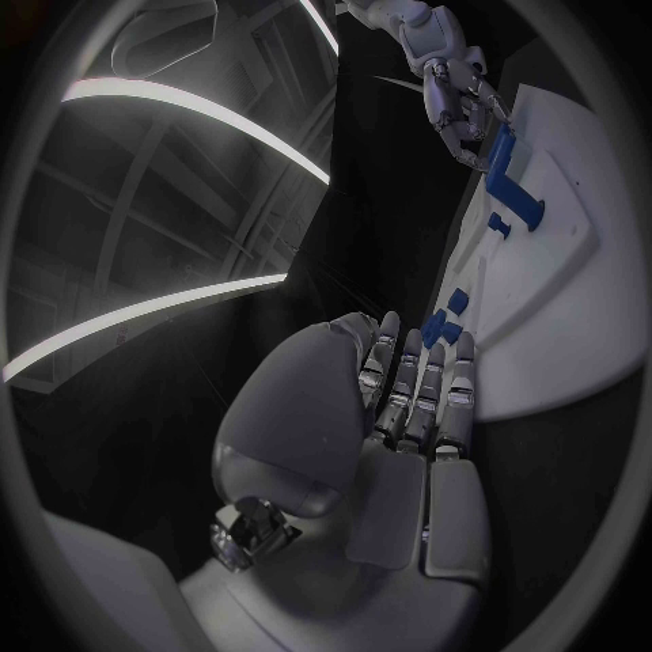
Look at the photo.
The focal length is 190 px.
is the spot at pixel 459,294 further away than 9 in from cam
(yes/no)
No.

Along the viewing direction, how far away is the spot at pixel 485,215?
Approximately 14.7 cm.

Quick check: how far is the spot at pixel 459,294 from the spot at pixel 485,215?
Approximately 9.7 cm.

